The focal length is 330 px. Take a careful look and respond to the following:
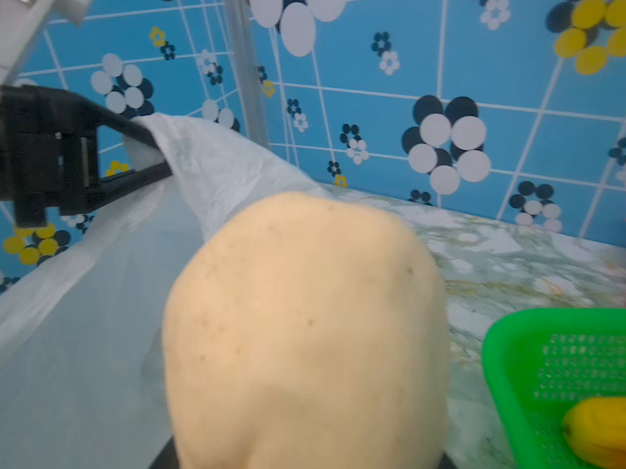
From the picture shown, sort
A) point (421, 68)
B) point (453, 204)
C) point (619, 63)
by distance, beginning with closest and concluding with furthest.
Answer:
point (619, 63) < point (421, 68) < point (453, 204)

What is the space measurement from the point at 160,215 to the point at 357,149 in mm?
572

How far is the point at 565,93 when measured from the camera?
493 millimetres

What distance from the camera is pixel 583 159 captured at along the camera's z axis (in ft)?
1.688

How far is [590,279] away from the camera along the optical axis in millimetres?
459

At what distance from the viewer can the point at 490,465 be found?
0.296 m

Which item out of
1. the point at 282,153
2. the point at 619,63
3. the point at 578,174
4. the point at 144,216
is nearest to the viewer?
the point at 144,216

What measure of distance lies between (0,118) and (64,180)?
0.039 metres

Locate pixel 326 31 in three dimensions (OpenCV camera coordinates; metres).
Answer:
(0.025, -0.373, 0.647)

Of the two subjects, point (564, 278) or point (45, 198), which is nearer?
point (45, 198)

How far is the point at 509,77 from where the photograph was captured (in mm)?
522

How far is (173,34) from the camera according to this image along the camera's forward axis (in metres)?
0.629

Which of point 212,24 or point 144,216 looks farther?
point 212,24

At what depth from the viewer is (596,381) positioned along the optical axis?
0.309 m

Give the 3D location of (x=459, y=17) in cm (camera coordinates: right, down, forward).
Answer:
(22.4, -31.3, 52.1)

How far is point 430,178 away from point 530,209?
173 mm

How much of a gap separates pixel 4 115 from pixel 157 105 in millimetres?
541

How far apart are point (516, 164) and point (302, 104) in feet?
1.443

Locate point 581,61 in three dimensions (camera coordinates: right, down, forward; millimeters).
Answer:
(362, -221, 468)

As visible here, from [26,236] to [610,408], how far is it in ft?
2.496

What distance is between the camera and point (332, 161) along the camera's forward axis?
0.782 metres

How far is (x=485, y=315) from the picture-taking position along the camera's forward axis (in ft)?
1.394

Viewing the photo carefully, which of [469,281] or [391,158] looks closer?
[469,281]
